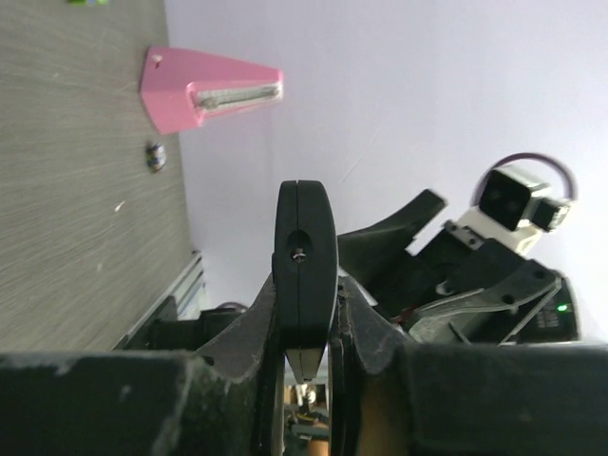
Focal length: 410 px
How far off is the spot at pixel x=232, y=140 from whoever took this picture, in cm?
80.7 centimeters.
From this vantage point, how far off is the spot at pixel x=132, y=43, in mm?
568 millimeters.
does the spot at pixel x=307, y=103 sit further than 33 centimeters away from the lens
Yes.
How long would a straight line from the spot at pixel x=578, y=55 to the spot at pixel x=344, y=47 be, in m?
0.464 meters.
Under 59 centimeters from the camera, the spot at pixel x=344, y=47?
No.
